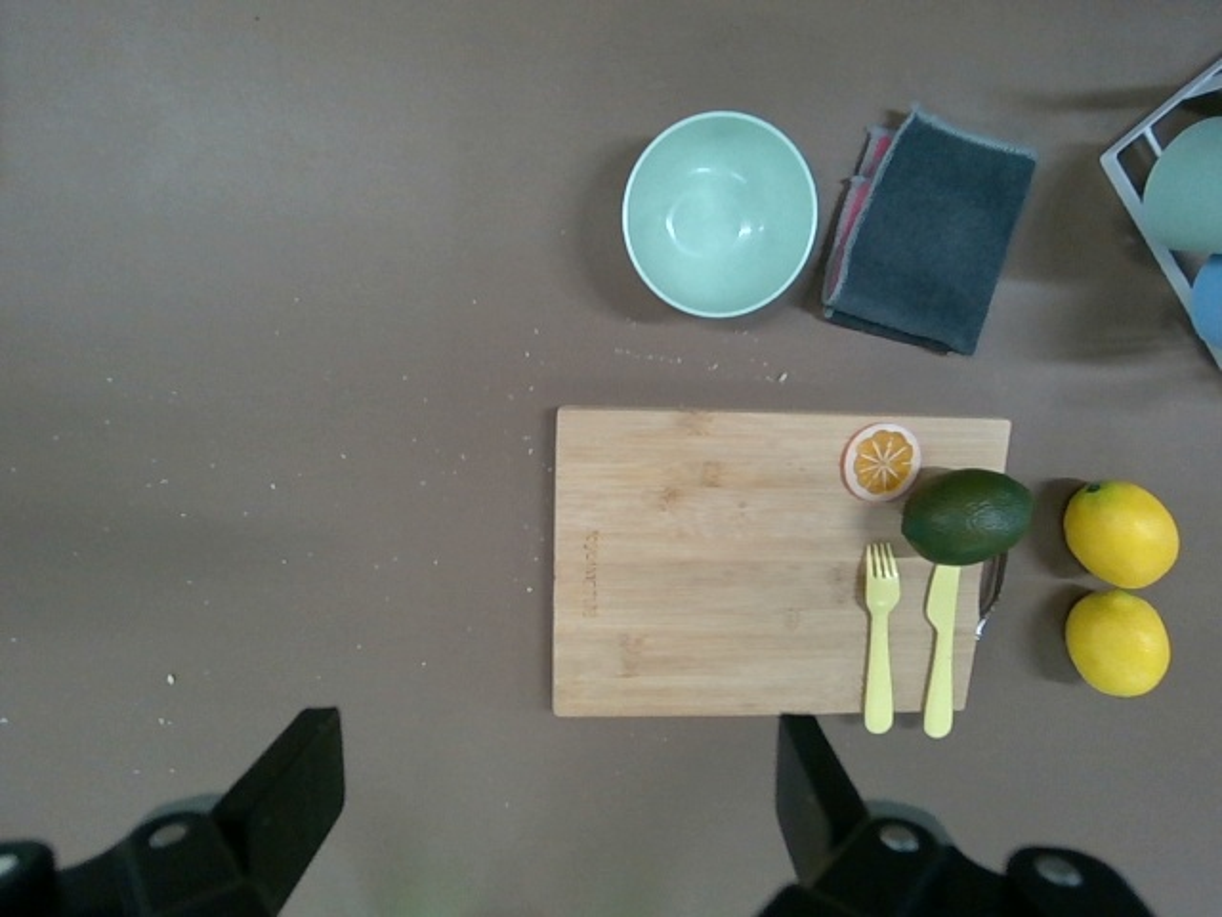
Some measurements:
With respect to the avocado, the green bowl located at x=720, y=213 is positioned to the left in the frame.
To get the board located at x=745, y=554 to the position of the orange slice located at x=881, y=461, move it in camera terms 9.5 cm to the right, 6.9 cm up and 1.4 cm back.
To reach the green bowl located at x=720, y=213, the dark cloth located at x=930, y=228 would have to move horizontally in the image, toward the left.
Toward the dark cloth located at x=930, y=228, the orange slice must move in the image in this vertical direction: up.
The way the avocado must go, vertically in the frame, to land at the dark cloth located at x=930, y=228 is up.
The vertical direction in the picture that takes the avocado to the green bowl located at x=720, y=213 is up.
